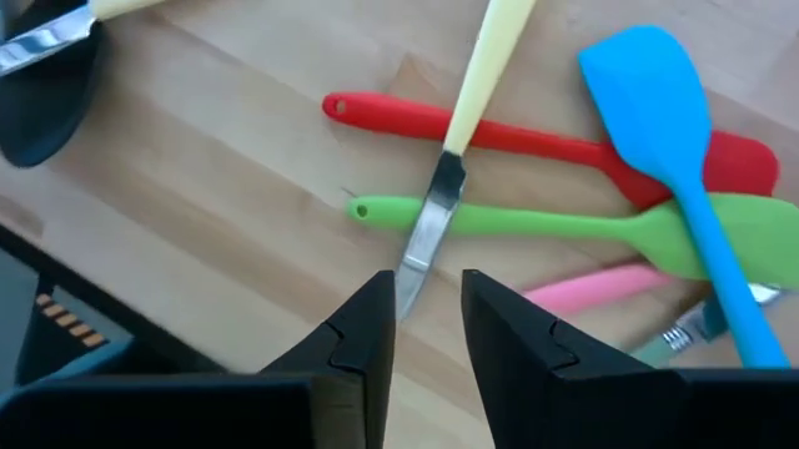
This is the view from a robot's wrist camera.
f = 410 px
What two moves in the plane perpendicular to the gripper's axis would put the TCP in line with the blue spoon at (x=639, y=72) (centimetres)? right by 9.0 centimetres, up by 5.6 centimetres
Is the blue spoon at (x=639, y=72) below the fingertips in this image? no
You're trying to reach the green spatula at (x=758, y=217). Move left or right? right
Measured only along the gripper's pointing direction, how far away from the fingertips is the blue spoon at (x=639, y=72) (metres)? 0.086 metres
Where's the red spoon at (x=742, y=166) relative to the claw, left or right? right
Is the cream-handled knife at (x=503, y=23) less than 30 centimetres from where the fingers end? yes
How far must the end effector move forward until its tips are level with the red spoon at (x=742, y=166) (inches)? 3.0 inches
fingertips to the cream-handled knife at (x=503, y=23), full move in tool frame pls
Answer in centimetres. right by 3.6 centimetres, up by 7.6 centimetres, forward by 10.6 centimetres
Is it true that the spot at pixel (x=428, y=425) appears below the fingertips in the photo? yes
